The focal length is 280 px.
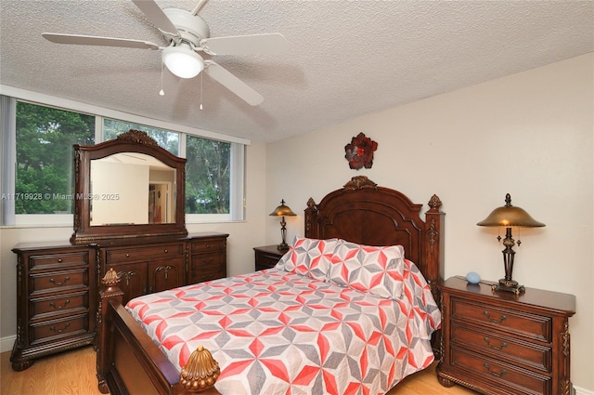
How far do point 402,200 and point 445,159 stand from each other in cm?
54

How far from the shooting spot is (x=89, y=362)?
249cm

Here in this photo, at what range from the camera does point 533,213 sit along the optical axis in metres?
2.15

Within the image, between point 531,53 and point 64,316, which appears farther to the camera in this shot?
point 64,316

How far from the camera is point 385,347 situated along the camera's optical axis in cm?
184

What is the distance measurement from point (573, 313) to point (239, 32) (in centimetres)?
264

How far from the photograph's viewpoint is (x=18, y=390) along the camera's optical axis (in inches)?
82.1

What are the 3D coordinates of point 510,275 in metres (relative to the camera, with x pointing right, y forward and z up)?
(1.62, 2.11, -0.59)

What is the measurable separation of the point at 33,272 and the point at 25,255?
17cm

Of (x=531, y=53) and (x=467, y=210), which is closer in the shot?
(x=531, y=53)

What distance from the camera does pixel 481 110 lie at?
241 cm

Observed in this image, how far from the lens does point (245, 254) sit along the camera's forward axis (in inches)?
173

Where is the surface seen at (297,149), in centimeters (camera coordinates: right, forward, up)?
(1, 411, 71)

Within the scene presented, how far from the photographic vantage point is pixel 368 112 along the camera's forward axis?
318cm

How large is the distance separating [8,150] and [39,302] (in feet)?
4.72

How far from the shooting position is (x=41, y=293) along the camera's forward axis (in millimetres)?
2467

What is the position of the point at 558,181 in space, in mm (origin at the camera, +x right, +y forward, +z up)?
(1932, 2059, 117)

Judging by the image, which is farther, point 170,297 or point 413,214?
point 413,214

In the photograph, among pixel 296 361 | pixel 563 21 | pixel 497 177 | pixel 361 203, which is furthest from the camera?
pixel 361 203

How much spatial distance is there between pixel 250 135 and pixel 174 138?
1045mm

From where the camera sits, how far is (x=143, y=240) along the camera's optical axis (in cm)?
307

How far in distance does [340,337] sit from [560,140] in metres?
2.14

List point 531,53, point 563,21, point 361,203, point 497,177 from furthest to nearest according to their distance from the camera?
point 361,203 > point 497,177 > point 531,53 > point 563,21
